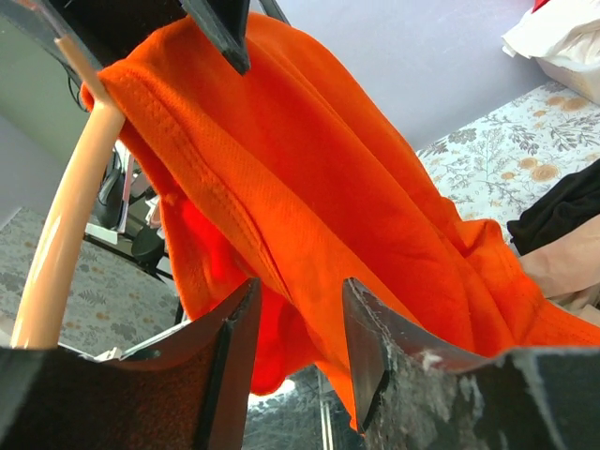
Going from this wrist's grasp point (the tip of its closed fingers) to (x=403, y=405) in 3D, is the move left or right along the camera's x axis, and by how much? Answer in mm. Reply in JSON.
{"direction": "right", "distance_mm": 17}

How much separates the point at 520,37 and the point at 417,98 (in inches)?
8.75

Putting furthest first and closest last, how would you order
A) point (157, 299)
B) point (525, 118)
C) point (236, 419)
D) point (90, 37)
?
1. point (157, 299)
2. point (525, 118)
3. point (90, 37)
4. point (236, 419)

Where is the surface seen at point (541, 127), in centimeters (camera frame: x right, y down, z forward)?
(45.0, -19.1, 68.6)

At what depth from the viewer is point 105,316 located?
6.869ft

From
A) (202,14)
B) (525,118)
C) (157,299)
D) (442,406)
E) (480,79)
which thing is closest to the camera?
(442,406)

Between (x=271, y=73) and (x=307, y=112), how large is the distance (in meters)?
0.027

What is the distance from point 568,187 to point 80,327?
7.247 ft

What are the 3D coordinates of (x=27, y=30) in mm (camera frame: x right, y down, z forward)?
(-108, -78, 143)

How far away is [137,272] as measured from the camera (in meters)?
2.500

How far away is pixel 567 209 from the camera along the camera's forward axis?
1.254 ft

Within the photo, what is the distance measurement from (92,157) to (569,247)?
0.397m

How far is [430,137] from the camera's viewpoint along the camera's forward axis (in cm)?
88.7

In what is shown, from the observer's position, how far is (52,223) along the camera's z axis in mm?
101

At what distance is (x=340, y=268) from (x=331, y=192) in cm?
6.1

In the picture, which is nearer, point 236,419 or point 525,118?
point 236,419

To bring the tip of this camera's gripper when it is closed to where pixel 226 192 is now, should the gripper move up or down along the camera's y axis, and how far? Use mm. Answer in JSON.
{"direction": "up", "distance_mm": 32}

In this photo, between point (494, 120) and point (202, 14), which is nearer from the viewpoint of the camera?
point (202, 14)

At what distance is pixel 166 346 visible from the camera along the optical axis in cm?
7.4

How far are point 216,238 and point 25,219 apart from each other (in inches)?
96.33

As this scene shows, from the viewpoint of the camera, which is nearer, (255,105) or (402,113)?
(255,105)

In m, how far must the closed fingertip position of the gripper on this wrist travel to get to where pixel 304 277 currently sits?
0.002

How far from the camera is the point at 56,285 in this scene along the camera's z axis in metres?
0.098

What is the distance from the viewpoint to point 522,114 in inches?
29.05

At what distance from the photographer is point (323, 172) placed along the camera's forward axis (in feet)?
0.661

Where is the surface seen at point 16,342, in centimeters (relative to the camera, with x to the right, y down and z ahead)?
(-7.2, 2.8, 9.1)

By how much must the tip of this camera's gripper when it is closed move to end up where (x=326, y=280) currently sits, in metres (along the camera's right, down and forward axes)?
(0.010, 0.003, 0.004)
